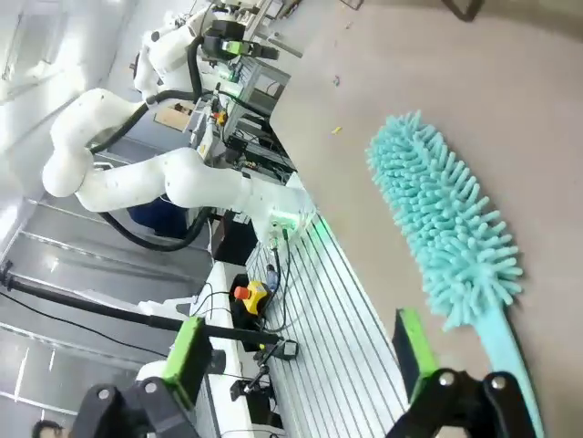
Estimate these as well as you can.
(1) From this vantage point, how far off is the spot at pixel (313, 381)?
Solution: Roughly 701 mm.
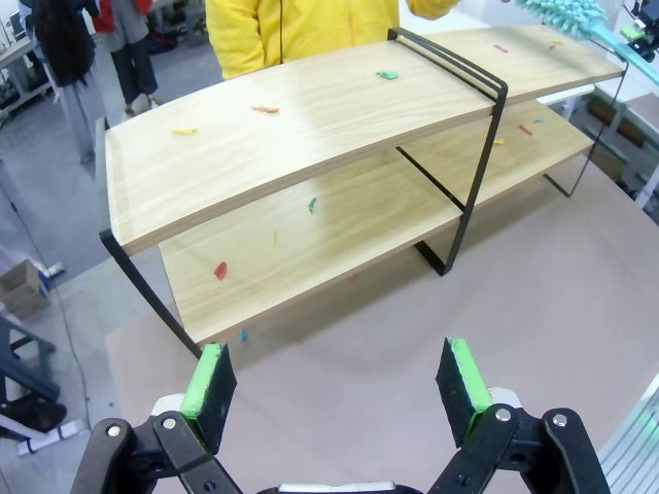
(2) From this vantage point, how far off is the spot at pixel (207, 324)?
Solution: Roughly 421 mm.
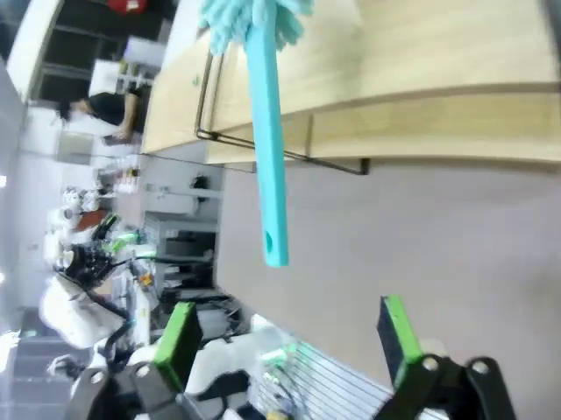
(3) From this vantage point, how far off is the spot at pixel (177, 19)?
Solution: Roughly 1874 mm.
